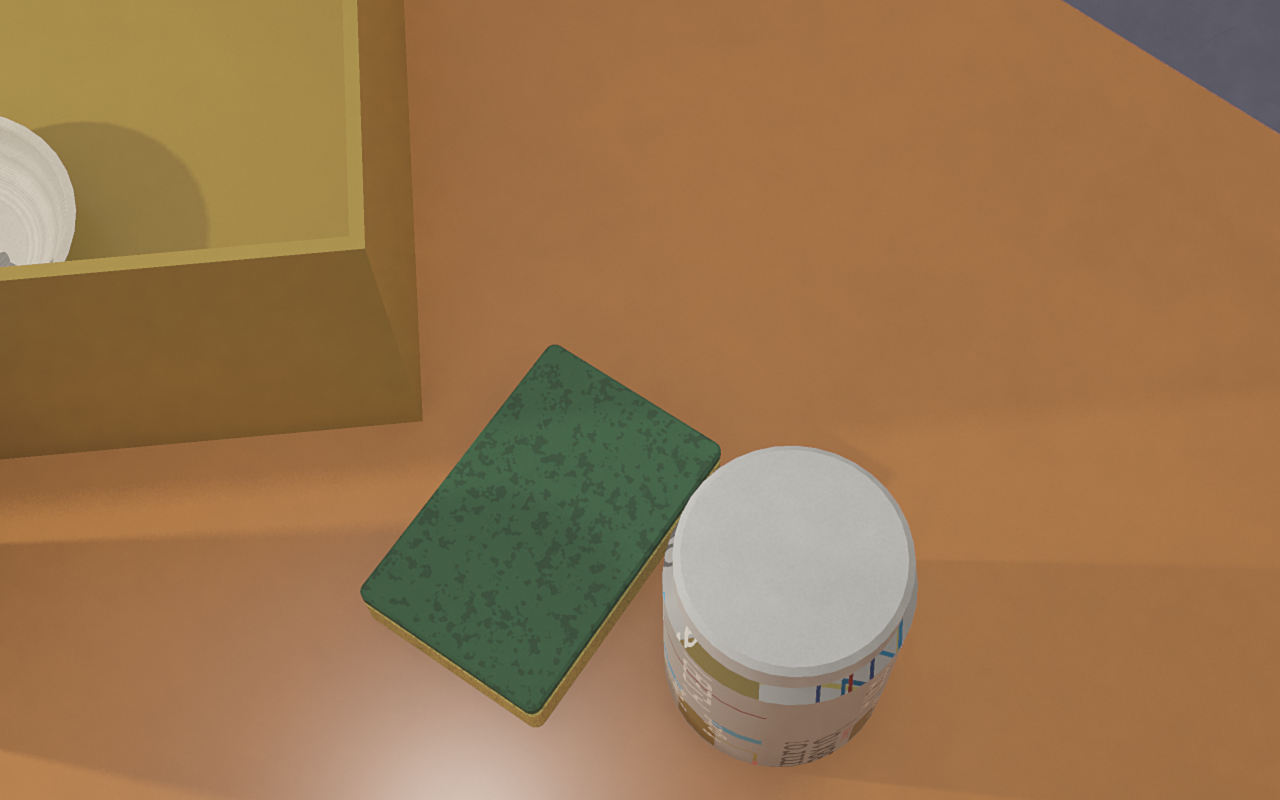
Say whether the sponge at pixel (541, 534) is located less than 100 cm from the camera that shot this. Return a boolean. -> true
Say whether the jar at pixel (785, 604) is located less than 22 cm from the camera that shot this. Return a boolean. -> false
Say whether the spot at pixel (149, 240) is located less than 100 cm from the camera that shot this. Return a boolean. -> true
